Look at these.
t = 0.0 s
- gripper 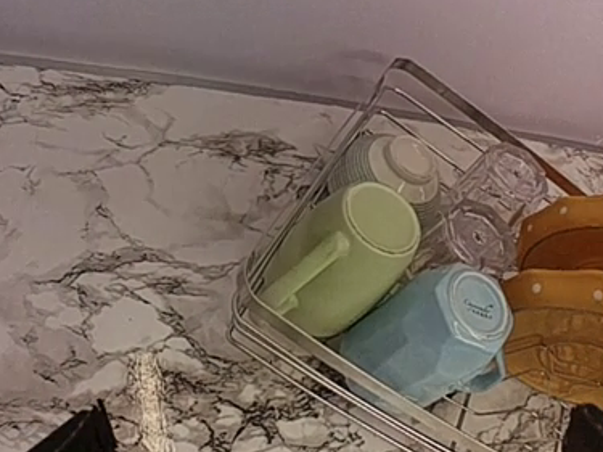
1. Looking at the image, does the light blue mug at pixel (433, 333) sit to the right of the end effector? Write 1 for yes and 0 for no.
1
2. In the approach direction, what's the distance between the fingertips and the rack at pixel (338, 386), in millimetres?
206 millimeters.
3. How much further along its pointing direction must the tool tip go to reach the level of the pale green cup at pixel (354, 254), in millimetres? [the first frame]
208 millimeters.
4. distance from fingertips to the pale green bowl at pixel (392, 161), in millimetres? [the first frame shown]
368 millimeters.
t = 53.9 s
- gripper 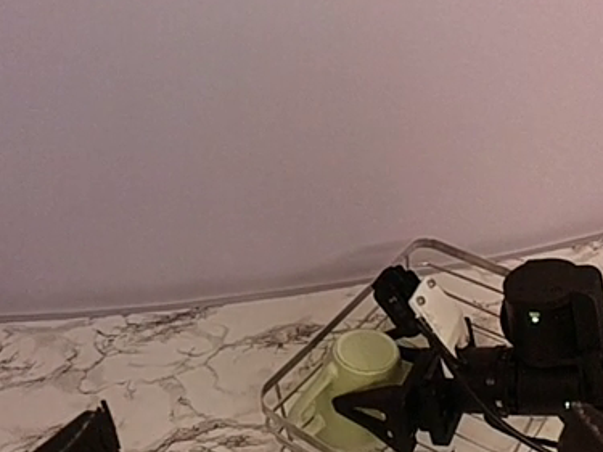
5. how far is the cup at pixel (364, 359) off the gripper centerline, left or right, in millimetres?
Right: 26 millimeters.
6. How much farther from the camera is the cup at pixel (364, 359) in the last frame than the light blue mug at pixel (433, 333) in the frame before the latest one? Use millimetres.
138 millimeters.
